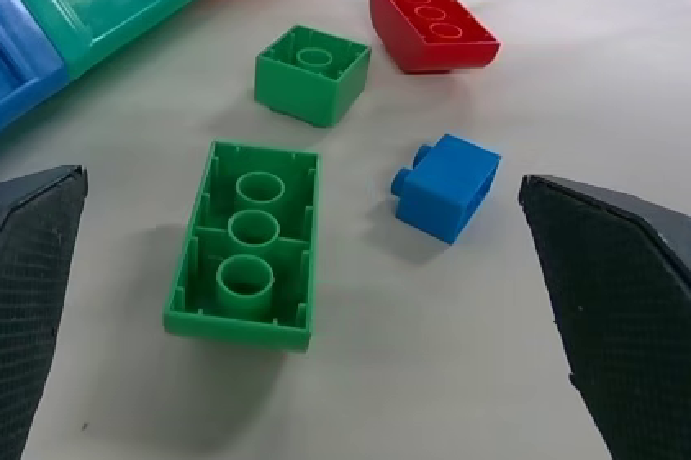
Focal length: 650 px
Between the red square block at (429, 33) and the green brick at (244, 288), which is nearer the lens?
green brick
